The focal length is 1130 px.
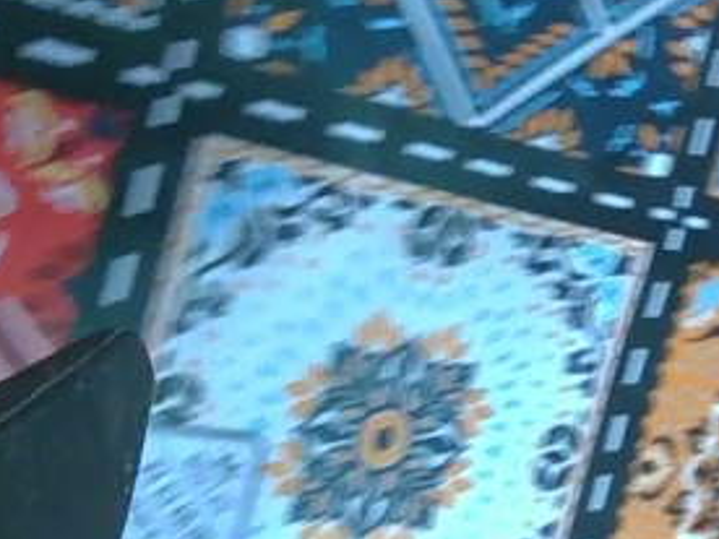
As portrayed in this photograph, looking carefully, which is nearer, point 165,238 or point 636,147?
point 165,238

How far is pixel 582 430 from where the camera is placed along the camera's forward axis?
251mm

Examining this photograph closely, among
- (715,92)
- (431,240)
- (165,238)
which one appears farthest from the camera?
(715,92)

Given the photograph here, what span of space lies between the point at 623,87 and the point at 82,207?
4.54 inches

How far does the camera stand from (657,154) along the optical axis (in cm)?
24.4

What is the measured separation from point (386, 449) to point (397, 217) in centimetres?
4.7

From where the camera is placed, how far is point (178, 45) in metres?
0.196

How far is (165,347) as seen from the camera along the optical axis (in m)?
0.207

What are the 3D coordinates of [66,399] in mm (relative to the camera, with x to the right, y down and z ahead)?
(-31, 14, 124)

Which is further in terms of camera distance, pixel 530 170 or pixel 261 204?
pixel 530 170

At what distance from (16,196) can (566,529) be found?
0.141 metres

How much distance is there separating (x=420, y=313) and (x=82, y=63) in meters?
0.081

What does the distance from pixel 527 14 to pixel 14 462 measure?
0.487 feet

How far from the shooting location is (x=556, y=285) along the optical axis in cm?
23.9

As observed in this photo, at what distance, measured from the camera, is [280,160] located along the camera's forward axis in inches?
8.20

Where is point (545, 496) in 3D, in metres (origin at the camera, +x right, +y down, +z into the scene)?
(0.042, 0.050, 0.250)

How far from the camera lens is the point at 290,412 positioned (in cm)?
21.9

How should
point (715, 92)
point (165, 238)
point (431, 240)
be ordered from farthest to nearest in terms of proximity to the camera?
point (715, 92)
point (431, 240)
point (165, 238)

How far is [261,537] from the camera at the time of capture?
22.2 cm

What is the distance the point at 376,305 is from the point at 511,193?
37mm

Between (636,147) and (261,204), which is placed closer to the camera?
(261,204)

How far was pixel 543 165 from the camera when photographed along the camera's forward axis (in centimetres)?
23.3

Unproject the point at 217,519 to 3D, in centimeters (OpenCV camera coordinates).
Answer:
(-2.6, 4.7, 21.7)
